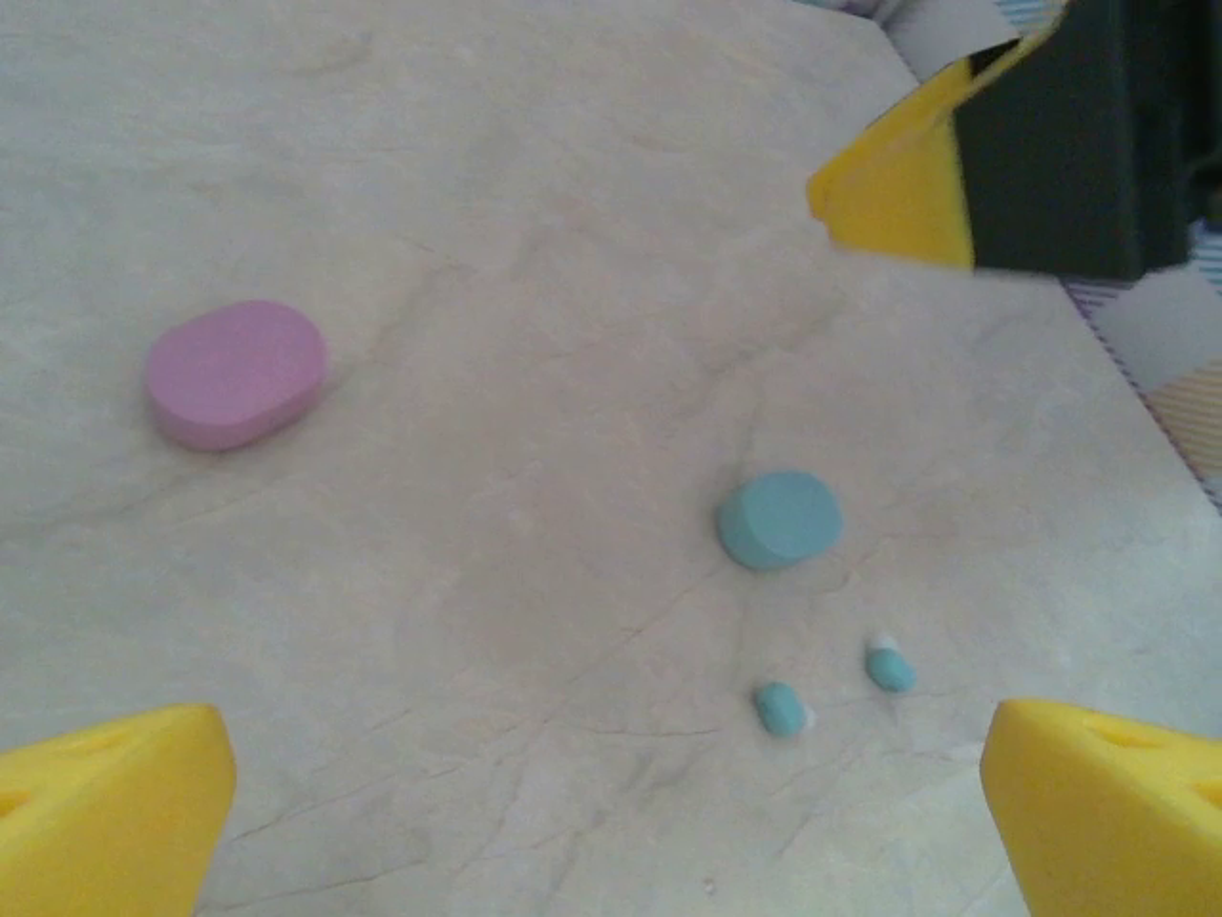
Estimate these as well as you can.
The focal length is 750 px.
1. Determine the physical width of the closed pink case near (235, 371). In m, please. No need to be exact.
0.06m
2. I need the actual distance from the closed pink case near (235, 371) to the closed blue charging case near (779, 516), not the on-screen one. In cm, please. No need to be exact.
22cm
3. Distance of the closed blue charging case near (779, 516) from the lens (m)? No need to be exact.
0.33m
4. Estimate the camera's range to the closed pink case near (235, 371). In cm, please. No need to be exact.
25cm
